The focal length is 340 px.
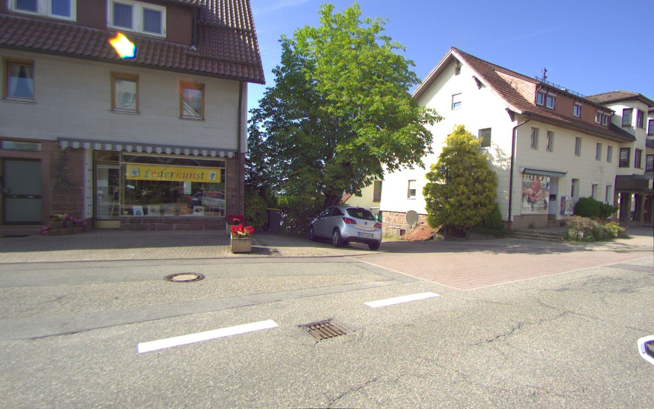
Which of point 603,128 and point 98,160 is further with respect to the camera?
point 603,128

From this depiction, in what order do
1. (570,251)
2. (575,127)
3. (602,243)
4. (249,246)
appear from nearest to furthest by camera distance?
(249,246) → (570,251) → (602,243) → (575,127)

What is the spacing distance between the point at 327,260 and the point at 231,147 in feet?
21.5

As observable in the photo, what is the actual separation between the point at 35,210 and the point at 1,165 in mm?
1579

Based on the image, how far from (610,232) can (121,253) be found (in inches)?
796

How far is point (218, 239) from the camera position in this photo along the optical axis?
394 inches

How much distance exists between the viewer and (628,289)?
607 centimetres

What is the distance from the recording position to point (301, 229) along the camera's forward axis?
16264mm

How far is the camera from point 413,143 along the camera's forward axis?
46.0 feet

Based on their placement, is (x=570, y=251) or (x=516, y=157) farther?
(x=516, y=157)

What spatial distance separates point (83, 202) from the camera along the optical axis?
1112 cm

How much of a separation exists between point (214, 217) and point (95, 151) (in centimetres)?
489

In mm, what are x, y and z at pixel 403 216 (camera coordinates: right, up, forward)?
(5355, -697, 24323)

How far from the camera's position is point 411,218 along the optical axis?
22.5m

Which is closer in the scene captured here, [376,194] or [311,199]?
[311,199]

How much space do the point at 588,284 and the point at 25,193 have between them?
50.5 feet

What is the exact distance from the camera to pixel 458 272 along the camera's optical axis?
7261 millimetres

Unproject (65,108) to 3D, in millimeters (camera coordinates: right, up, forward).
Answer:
(-8429, 3008, 10714)

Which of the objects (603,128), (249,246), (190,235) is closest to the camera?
(249,246)

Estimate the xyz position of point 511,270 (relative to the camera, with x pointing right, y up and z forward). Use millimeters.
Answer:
(4176, -1406, 7694)

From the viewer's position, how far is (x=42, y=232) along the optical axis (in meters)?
10.4

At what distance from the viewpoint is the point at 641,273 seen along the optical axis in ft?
25.2

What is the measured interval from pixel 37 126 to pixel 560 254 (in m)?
16.9
